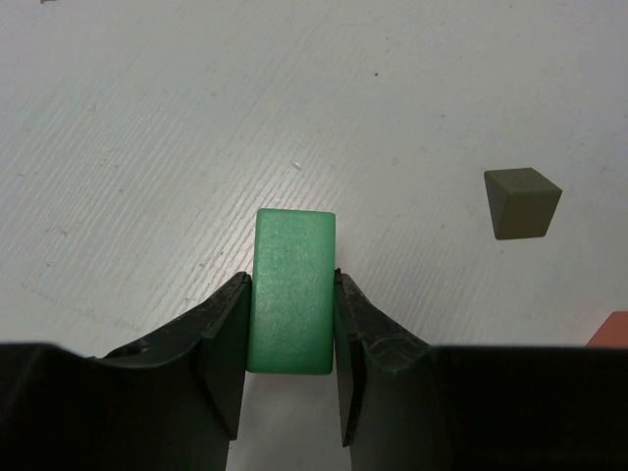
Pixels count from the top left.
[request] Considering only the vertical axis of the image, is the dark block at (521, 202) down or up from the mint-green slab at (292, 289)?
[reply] up
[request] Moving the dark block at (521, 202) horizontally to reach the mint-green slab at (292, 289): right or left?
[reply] left
